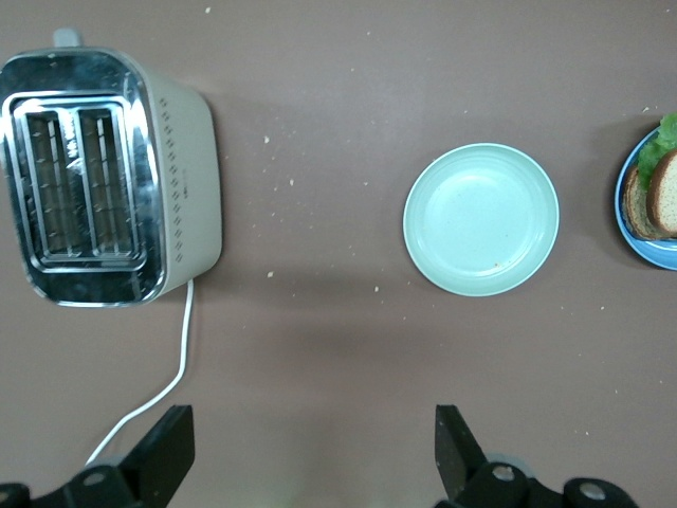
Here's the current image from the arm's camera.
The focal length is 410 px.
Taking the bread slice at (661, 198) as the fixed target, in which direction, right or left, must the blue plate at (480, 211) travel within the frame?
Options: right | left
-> right
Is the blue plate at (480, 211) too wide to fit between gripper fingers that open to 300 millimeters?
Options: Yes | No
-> No
